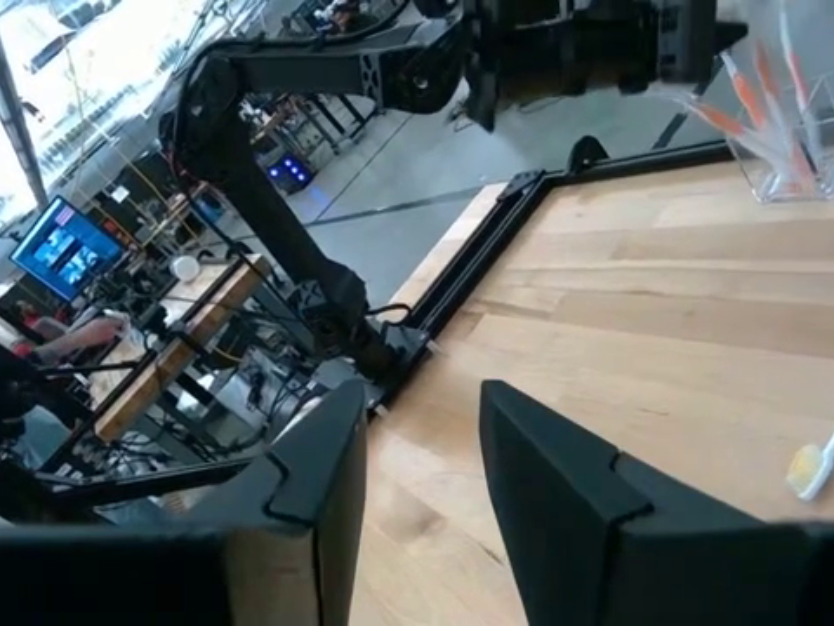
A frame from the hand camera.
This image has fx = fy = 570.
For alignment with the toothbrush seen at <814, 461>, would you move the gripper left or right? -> Pretty sure it's right.
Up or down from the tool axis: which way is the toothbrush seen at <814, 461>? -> The gripper should go down.
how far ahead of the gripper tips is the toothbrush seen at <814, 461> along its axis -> About 19.5 cm.
